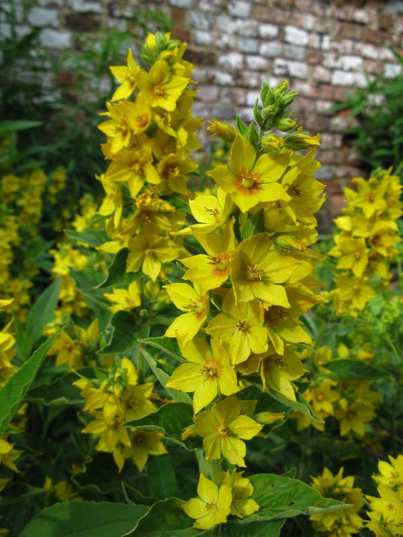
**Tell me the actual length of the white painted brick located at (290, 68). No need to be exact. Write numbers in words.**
twenty-one centimetres

